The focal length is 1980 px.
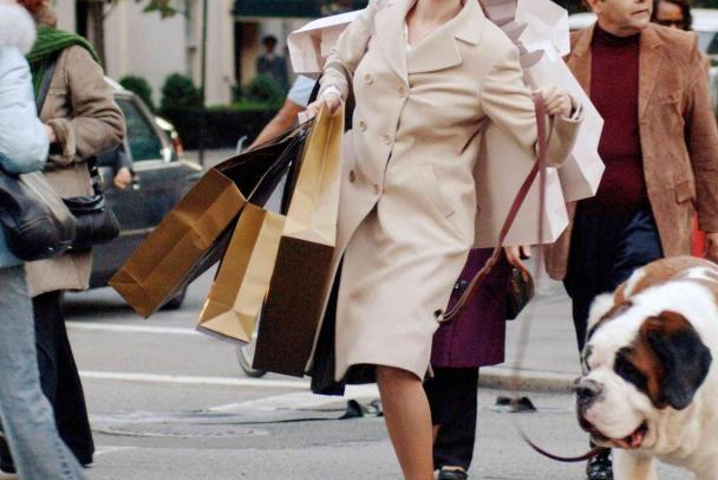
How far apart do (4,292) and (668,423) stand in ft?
6.70

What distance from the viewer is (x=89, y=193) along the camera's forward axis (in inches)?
296

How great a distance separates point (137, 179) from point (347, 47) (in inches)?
345

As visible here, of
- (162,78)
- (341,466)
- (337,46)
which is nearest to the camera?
(337,46)

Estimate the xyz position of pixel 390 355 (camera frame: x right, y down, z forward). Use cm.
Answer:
(9, 34, 592)

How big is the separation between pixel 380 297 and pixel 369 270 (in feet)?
0.44

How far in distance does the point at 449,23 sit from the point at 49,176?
1991 mm

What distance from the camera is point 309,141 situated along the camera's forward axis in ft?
20.0

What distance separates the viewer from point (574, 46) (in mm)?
7641

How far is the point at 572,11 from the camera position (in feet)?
128

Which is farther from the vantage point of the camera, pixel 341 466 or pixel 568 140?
pixel 341 466

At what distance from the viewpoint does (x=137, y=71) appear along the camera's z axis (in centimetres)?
3964

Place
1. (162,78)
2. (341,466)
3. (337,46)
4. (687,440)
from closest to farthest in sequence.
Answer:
(687,440) → (337,46) → (341,466) → (162,78)

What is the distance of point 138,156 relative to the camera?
15452mm

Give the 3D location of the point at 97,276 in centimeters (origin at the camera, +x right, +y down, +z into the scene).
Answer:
(-194, 27, 1473)

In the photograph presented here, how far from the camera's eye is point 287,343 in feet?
20.3

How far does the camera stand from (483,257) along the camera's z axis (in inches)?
294

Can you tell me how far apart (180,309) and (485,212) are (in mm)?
9464

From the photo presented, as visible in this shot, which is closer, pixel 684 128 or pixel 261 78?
pixel 684 128

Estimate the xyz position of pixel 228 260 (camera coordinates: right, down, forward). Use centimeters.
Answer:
(-40, 6, 606)

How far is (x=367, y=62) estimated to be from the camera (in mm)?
6218

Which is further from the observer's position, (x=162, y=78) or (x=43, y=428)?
(x=162, y=78)

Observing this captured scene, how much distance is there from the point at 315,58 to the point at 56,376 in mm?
1646
